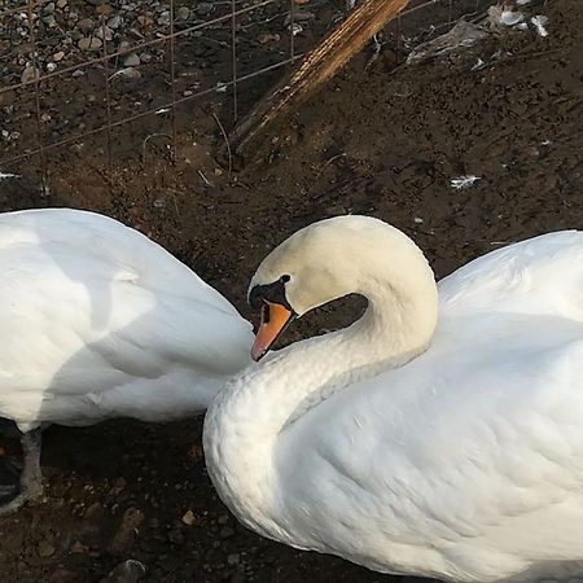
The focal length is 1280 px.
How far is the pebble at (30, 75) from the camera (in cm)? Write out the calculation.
Edge pixels: (29, 65), (29, 83)
True size ≈ 9.0 cm
Apparent size = 83 − 65 = 18 px
Distance from the camera = focal length × true size ÷ apparent size = 1280 × 9.0 ÷ 18 = 640.0 cm
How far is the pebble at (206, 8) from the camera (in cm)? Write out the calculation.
Edge pixels: (196, 9), (214, 8)
True size ≈ 10.2 cm
Apparent size = √((214 − 196)² + (9 − 8)²) = 18 px
Distance from the camera = focal length × true size ÷ apparent size = 1280 × 10.2 ÷ 18 = 725.3 cm
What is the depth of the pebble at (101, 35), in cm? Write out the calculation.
Edge pixels: (95, 33), (113, 33)
True size ≈ 9.6 cm
Apparent size = 113 − 95 = 18 px
Distance from the camera = focal length × true size ÷ apparent size = 1280 × 9.6 ÷ 18 = 682.7 cm
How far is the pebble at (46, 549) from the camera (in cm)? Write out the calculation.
Edge pixels: (37, 548), (54, 548)
True size ≈ 6.1 cm
Apparent size = 54 − 37 = 17 px
Distance from the camera = focal length × true size ÷ apparent size = 1280 × 6.1 ÷ 17 = 459.3 cm
